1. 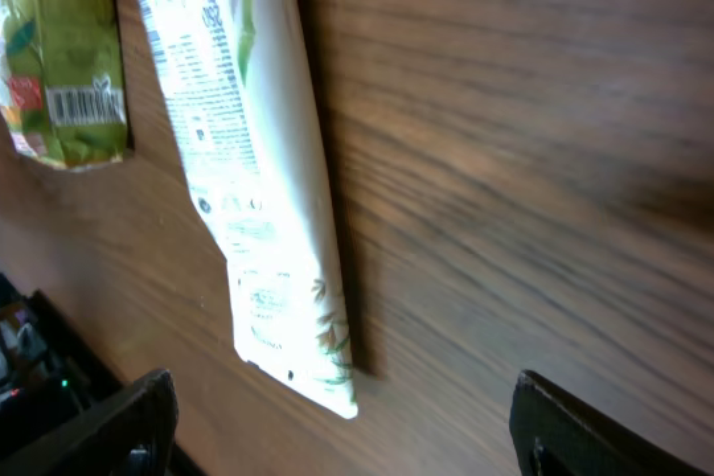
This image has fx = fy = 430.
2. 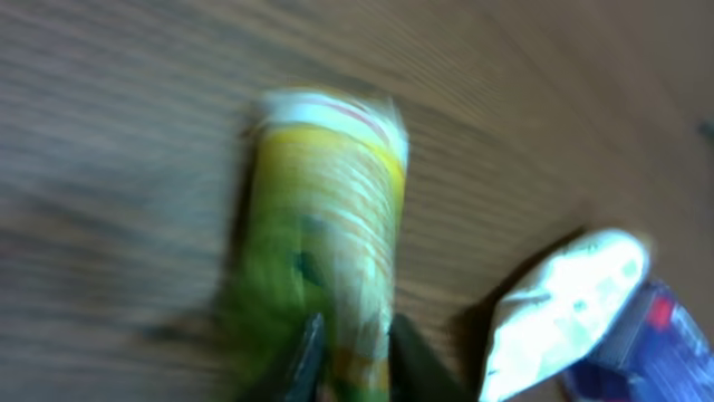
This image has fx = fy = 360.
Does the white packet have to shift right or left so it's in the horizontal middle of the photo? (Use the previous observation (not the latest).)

Right.

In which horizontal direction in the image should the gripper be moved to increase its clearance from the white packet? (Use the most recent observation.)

Left.

